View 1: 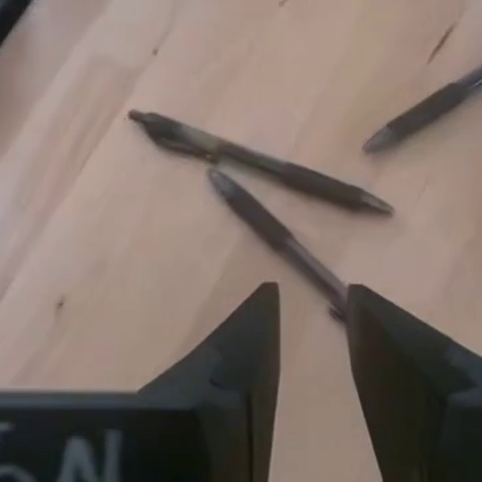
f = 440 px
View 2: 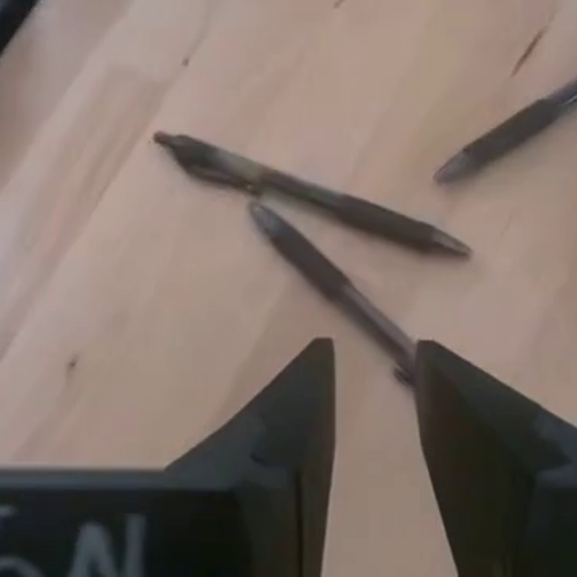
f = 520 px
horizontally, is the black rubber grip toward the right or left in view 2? right
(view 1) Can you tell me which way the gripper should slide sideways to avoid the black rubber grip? left
